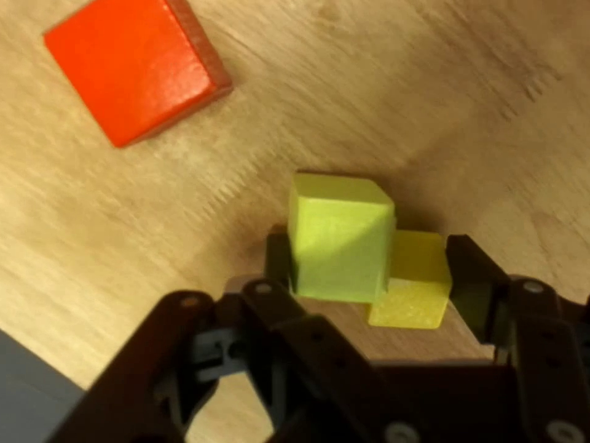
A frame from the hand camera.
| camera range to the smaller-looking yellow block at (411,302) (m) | 0.152 |
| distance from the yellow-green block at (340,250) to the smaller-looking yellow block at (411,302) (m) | 0.034 |
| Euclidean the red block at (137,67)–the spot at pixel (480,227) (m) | 0.130 |
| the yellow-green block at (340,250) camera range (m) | 0.139 |
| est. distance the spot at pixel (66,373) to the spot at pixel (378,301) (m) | 0.142 |
